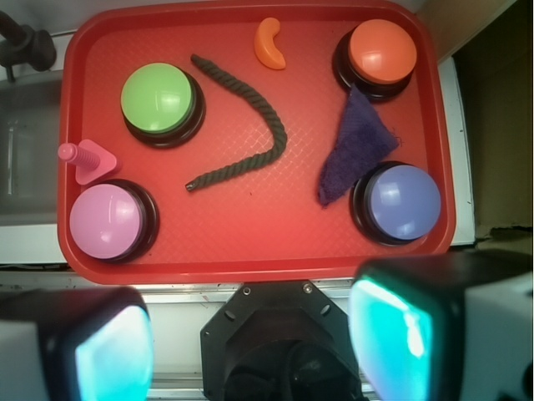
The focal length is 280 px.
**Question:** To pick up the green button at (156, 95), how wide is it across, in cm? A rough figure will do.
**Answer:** 7 cm

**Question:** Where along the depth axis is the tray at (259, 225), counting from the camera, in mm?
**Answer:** 286 mm

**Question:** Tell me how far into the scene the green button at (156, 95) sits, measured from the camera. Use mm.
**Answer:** 256 mm

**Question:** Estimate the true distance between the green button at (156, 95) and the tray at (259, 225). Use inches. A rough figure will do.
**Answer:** 6 in

